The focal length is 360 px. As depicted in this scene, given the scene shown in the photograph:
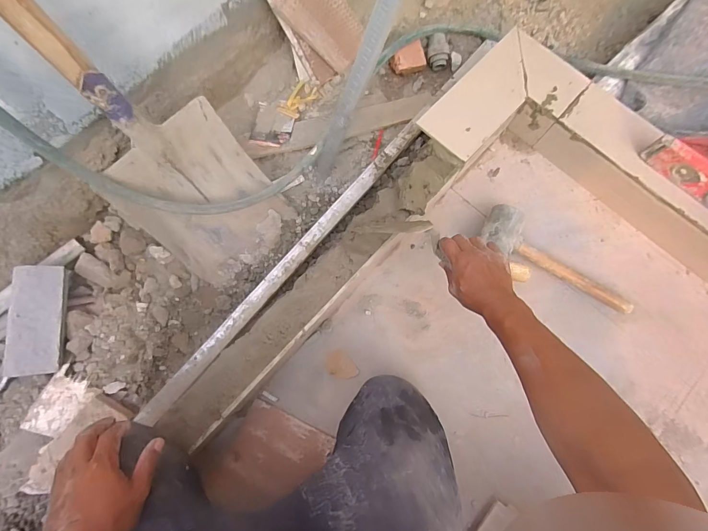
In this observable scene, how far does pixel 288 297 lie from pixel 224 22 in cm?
53.1

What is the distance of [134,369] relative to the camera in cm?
70.4

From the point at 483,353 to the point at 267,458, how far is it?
42.6cm

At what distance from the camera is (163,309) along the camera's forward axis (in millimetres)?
725

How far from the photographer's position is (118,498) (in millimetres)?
377

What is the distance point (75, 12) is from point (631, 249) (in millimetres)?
1015

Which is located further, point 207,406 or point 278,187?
point 278,187

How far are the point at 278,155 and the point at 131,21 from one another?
32.6 cm

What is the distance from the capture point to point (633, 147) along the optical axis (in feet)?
2.13

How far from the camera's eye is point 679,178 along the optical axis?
622mm

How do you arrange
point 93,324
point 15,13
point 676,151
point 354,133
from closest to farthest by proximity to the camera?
1. point 15,13
2. point 676,151
3. point 93,324
4. point 354,133

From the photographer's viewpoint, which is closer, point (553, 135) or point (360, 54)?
point (360, 54)

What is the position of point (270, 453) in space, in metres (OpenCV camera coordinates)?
(-0.145, 0.326, 0.624)

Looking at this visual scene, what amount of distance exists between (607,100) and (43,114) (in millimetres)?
945

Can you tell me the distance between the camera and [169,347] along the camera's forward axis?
0.72 metres

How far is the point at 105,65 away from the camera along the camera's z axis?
0.57 m

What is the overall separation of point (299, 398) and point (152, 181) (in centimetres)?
46.5

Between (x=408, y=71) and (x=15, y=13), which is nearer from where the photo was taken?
(x=15, y=13)

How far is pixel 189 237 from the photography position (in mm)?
710

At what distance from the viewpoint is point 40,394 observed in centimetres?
64.8

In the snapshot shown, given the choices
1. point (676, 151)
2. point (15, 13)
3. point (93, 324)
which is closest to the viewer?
point (15, 13)

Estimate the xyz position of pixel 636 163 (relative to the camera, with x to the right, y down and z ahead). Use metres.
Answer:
(0.509, -0.185, 0.647)

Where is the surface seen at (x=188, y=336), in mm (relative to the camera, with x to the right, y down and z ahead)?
(-338, 145, 734)
